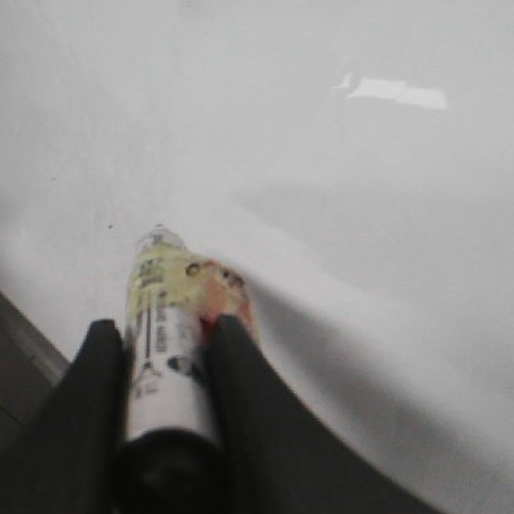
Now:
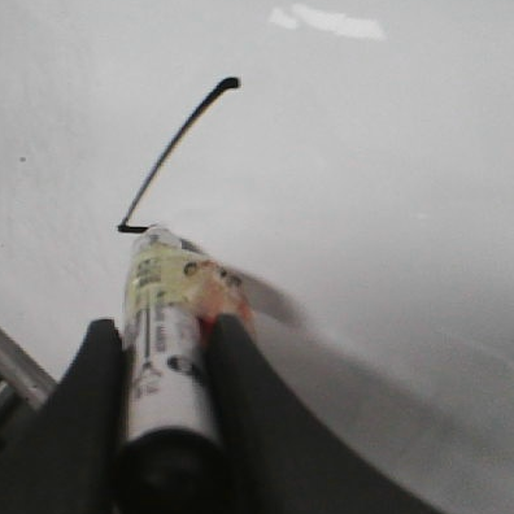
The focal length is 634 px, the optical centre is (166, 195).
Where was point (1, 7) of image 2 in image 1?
[98, 100]
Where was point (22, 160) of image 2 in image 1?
[110, 227]
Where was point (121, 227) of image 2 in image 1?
hidden
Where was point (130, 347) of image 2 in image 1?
on the gripper
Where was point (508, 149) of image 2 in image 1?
out of view
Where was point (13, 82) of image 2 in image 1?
[105, 161]
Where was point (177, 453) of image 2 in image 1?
on the gripper
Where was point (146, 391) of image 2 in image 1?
moved
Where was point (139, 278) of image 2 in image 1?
moved
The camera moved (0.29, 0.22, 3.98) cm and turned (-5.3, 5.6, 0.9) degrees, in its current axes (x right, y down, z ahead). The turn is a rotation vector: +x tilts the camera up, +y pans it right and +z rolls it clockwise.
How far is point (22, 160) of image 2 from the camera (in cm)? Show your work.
Same point in image 1: (110, 227)
Lens distortion: small
With the camera's turn undone = (110, 227) rotated by (5.3, -5.6, -0.9) degrees = (47, 170)
Disparity in x = 47 − 22 = 25 px
Pixels from centre = 47 − 166 = -119 px
Depth = (focal length × move right − pixels from centre × move ahead) / disparity = (634 × 0.29 − (-119) × 3.98) / 25 = (183.86 − (-473.62)) / 25 = 657.48 / 25 = 26.3 cm
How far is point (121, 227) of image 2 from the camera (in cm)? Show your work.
Same point in image 1: hidden, so can't triangulate
Depth by eye ≈ 22.1 cm
